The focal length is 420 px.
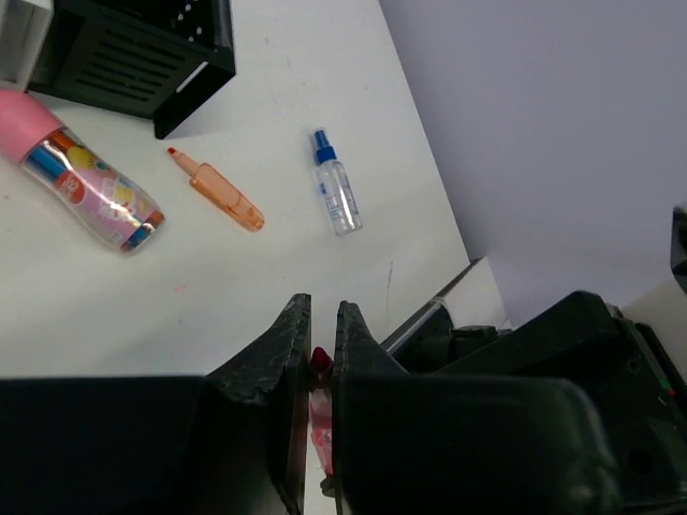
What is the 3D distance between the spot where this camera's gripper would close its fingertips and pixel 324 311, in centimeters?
34.2

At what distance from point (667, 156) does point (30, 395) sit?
2.376ft

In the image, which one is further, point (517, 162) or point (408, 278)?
point (517, 162)

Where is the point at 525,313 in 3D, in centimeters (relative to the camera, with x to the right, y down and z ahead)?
(33.7, 9.7, 77.9)

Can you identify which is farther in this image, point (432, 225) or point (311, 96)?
point (432, 225)

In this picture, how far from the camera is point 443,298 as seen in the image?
0.66 metres

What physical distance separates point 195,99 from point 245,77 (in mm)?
154

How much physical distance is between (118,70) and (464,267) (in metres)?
0.60

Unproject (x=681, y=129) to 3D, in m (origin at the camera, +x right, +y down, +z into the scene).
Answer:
(0.444, -0.174, 0.549)

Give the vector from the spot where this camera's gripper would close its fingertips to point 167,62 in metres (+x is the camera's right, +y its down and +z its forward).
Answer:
(-0.115, -0.154, 0.138)

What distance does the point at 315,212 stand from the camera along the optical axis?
0.51 meters

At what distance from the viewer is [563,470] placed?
0.03 meters

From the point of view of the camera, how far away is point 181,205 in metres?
0.39

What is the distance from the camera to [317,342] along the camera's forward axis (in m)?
0.12

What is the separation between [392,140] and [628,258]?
1.329 feet

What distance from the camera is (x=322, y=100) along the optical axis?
55.1 cm

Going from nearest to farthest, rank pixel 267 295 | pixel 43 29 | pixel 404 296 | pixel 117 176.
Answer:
1. pixel 43 29
2. pixel 117 176
3. pixel 267 295
4. pixel 404 296

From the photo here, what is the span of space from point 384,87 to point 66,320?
1.804 feet

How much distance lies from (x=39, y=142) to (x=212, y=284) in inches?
6.83

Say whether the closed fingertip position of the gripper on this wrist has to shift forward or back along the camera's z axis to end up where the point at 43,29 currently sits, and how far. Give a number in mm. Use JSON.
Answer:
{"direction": "forward", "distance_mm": 79}

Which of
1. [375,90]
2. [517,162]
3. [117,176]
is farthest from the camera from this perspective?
[517,162]

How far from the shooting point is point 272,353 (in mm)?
93

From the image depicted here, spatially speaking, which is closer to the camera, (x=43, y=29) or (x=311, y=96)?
(x=43, y=29)

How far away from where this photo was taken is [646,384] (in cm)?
14.5

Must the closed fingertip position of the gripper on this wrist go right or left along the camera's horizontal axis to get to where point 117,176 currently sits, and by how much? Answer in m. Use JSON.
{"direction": "left", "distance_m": 0.163}

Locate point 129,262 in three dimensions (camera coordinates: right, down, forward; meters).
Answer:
(-0.176, 0.001, 0.344)

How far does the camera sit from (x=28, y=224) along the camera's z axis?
0.30 meters
